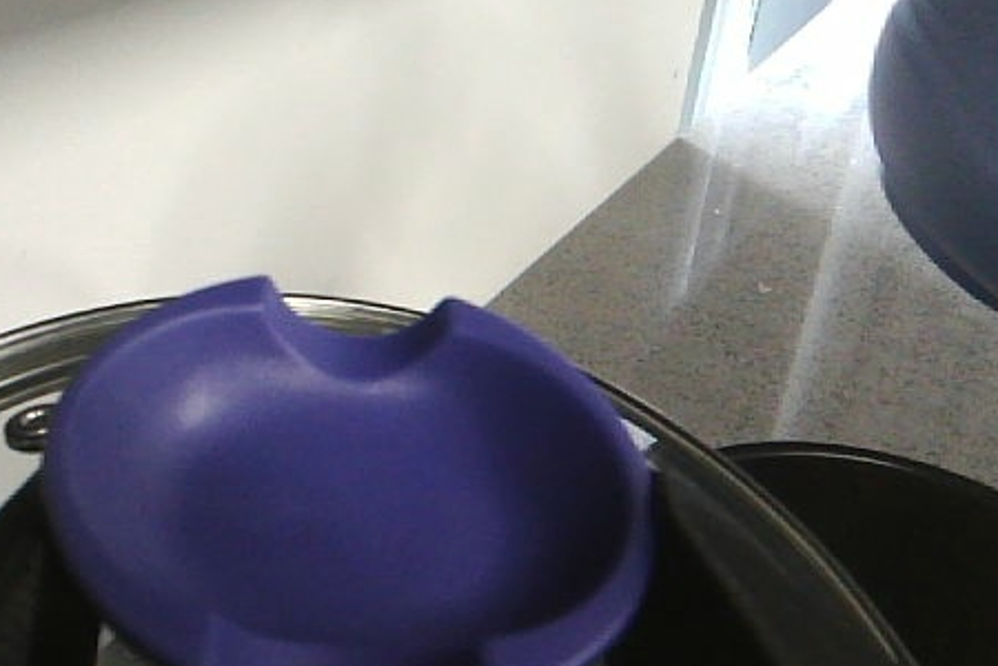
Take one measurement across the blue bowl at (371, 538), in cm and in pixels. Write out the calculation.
Real size ≈ 5.7 cm
Edges: (45, 477), (651, 547)
Size in pixels = sqrt((651 - 45)^2 + (547 - 477)^2) = 610 px
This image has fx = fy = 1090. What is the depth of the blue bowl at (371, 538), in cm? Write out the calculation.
Distance = focal length * real size / size in pixels = 1090 * 5.7 / 610 = 10.2 cm
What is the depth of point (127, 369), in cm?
11.7
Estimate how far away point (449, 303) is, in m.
0.132
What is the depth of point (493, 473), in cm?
11.5
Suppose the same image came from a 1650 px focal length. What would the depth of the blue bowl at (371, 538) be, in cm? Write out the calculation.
Distance = focal length * real size / size in pixels = 1650 * 5.7 / 610 = 15.4 cm
